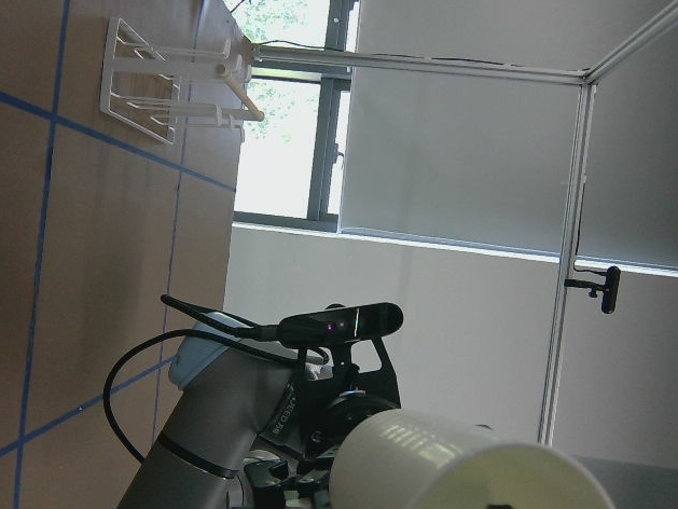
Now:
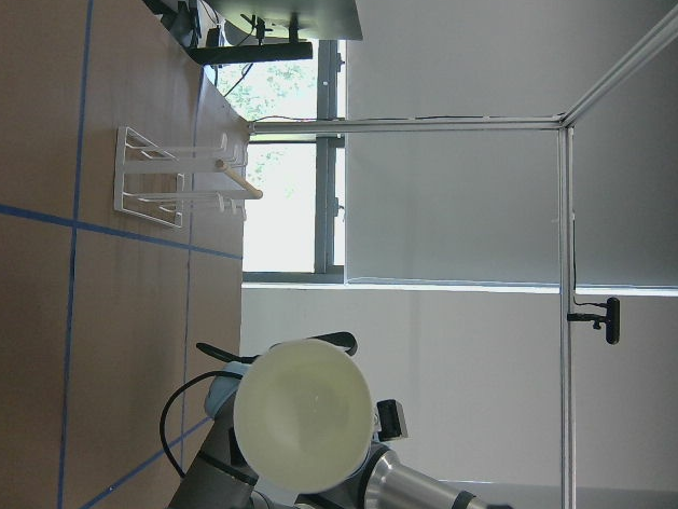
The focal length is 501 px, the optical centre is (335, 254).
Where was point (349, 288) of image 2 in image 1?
[341, 237]
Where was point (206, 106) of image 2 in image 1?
[209, 17]
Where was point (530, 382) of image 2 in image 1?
[512, 347]
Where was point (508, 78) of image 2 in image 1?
[528, 33]
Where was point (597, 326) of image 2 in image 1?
[594, 294]
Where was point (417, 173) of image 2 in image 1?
[423, 125]
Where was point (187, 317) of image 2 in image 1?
[173, 243]
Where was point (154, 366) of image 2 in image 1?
[135, 289]
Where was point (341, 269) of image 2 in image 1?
[334, 217]
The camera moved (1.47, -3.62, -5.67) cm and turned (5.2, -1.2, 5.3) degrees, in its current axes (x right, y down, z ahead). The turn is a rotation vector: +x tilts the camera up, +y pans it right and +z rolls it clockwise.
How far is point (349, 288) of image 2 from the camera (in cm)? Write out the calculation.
In image 1: (341, 237)
Lens distortion: small
With the camera's turn undone = (341, 237) rotated by (-5.2, 1.2, -5.3) degrees = (352, 281)
Shift in y = 281 - 288 = -7 px, too small to triangulate
Depth ≈ 254.1 cm
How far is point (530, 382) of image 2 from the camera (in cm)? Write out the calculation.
In image 1: (512, 347)
Lens distortion: small
With the camera's turn undone = (512, 347) rotated by (-5.2, 1.2, -5.3) degrees = (538, 378)
Shift in x = 538 - 530 = 8 px, too small to triangulate
Depth ≈ 243.1 cm
